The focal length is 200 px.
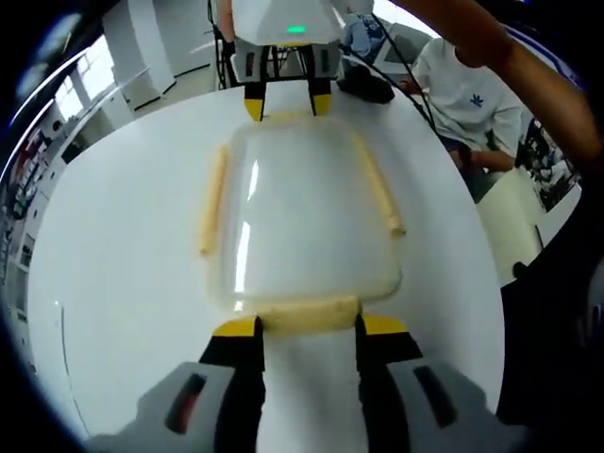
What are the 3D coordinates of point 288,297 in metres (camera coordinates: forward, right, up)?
(0.130, -0.013, -0.049)

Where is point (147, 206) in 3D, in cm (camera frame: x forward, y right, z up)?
(17.1, -18.0, 2.2)

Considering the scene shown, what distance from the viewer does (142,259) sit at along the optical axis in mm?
142

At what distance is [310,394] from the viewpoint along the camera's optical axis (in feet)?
0.318

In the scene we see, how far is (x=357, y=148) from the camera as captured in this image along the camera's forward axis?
20.0 centimetres

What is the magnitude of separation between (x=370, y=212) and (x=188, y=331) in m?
0.175

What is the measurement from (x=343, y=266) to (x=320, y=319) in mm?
45

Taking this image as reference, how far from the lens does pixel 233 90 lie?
0.970 feet

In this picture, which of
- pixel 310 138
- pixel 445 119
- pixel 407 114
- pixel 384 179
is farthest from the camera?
pixel 445 119

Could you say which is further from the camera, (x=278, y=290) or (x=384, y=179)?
(x=384, y=179)

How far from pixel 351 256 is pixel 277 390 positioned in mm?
112

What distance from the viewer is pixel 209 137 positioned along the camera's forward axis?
220 mm

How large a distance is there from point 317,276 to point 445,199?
0.503 ft

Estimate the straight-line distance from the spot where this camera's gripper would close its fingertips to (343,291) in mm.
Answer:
29

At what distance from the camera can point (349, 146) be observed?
0.660ft

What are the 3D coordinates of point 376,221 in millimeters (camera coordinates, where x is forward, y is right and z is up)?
(157, 57, 4)

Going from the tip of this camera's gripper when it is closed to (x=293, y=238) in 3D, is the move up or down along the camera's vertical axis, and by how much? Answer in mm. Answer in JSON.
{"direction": "up", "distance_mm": 41}

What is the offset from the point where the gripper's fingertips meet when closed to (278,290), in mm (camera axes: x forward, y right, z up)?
(8, -17, 6)

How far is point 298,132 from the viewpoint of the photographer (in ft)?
0.701

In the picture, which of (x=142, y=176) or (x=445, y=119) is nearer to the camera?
(x=142, y=176)

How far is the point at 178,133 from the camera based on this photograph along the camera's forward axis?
0.235 m

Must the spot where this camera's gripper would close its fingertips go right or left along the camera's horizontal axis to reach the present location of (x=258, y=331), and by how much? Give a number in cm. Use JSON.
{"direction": "left", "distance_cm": 2.4}

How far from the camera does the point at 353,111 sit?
241mm

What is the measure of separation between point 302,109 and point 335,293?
0.237 m

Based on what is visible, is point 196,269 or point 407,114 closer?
point 196,269

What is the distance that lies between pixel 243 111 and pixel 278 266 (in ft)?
0.766

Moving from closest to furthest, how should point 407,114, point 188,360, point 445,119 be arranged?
1. point 188,360
2. point 407,114
3. point 445,119
